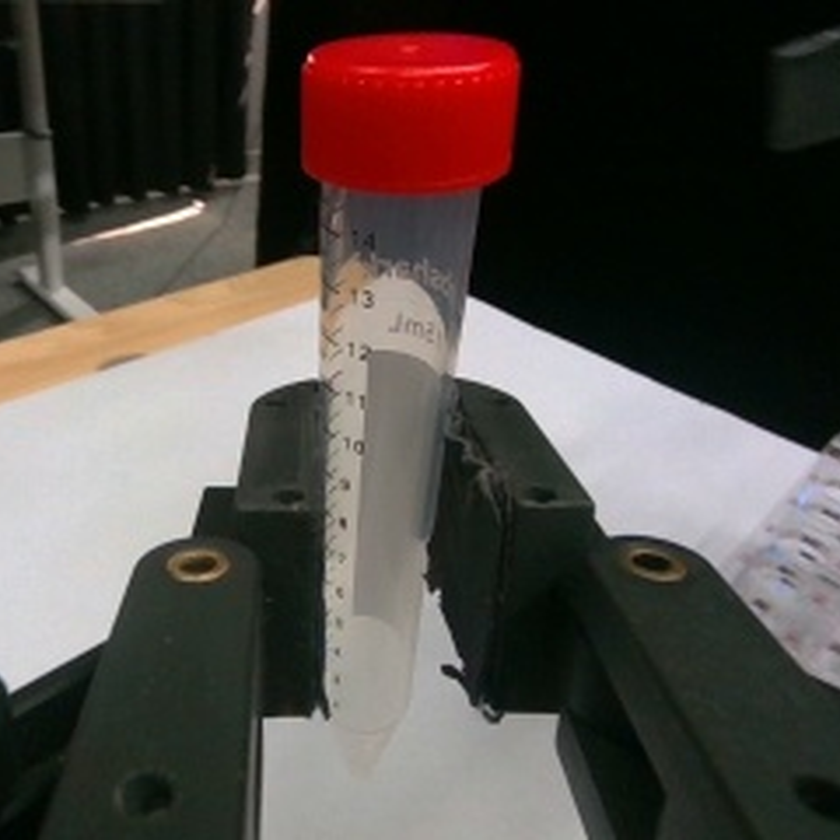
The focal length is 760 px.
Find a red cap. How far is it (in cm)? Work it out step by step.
Pixel: (414, 92)
Edges: (302, 112), (512, 112)
Span in pixels = 512 - 302 = 210 px
Real span: about 1.8 cm
Distance from the camera = focal length * real span / span in pixels = 760 * 1.8 / 210 = 6.5 cm
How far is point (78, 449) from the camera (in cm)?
38.7
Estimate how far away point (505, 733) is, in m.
0.27
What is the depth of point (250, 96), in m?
2.57
